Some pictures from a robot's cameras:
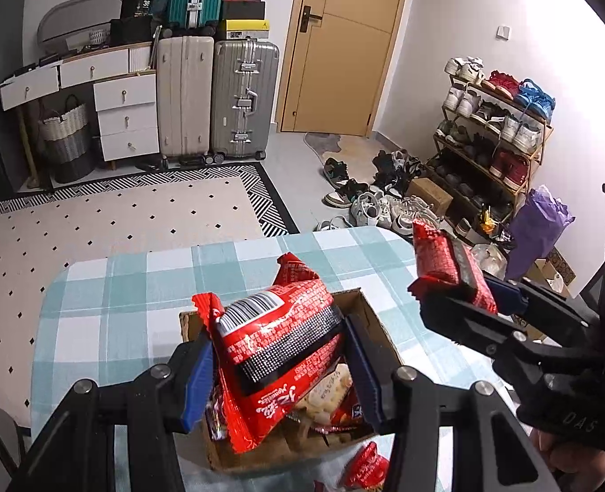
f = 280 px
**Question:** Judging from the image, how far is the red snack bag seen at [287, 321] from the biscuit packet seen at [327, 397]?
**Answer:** 22.2 cm.

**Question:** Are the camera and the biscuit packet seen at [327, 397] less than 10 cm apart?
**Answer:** Nope.

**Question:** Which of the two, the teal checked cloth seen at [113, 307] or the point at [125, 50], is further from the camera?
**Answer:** The point at [125, 50].

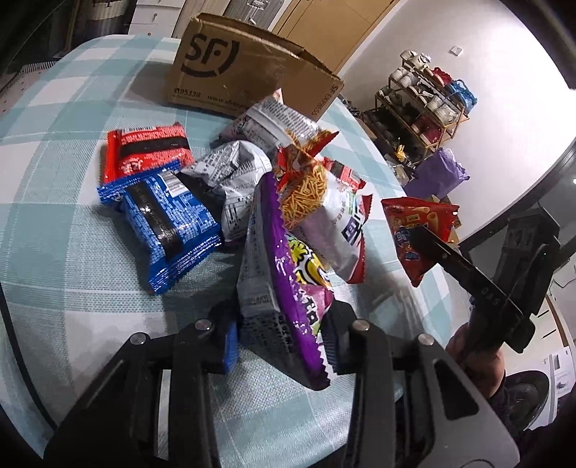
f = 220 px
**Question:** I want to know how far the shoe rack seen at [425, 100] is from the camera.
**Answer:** 134.9 cm.

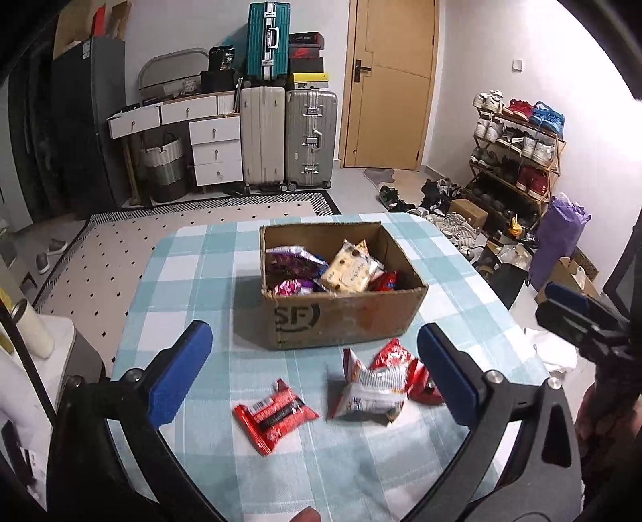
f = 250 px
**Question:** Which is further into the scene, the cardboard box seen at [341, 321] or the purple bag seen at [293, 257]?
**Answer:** The purple bag.

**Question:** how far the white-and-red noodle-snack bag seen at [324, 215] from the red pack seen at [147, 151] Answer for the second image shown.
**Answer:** 14.3 cm.

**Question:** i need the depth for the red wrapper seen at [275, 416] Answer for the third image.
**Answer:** 26.1 cm.

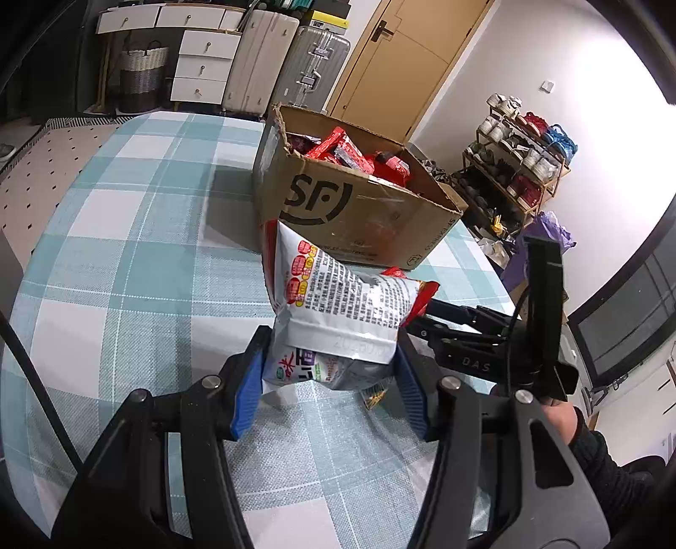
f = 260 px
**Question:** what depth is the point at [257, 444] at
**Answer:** 16.1 cm.

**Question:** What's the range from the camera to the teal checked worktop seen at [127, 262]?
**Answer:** 20.4 cm.

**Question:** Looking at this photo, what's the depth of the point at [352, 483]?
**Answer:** 16.3 cm.

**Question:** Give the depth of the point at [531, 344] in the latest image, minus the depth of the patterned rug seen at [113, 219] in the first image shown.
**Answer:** -114.4 cm.

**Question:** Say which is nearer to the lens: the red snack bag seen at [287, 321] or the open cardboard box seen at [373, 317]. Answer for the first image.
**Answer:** The red snack bag.

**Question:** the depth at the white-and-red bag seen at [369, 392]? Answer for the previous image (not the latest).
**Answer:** 26.8 cm.

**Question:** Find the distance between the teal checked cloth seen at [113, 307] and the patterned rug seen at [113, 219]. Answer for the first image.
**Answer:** 121.6 cm.

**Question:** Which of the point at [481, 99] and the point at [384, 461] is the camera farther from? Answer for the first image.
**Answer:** The point at [481, 99].

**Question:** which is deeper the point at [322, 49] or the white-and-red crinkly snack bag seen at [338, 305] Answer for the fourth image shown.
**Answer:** The point at [322, 49].

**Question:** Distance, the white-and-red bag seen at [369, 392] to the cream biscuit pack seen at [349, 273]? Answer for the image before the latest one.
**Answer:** 18.9 cm.

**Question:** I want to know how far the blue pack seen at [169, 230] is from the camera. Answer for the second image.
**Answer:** 12.5 cm.

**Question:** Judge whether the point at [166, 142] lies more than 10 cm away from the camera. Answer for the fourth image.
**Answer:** Yep.

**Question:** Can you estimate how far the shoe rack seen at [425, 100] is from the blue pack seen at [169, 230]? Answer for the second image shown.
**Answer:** 206.8 cm.

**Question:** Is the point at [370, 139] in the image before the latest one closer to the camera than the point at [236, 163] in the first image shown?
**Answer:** Nope.

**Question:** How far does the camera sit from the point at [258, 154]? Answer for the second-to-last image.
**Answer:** 192.0 cm.

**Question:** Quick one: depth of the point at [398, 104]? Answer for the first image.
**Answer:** 247.9 cm.

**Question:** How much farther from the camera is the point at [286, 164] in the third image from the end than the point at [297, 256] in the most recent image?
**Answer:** 3.6 cm.

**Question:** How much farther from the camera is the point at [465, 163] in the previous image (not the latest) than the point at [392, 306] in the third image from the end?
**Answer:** 194.1 cm.

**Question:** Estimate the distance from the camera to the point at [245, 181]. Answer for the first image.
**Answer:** 180.7 cm.

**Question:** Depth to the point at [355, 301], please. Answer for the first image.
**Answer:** 36.6 cm.

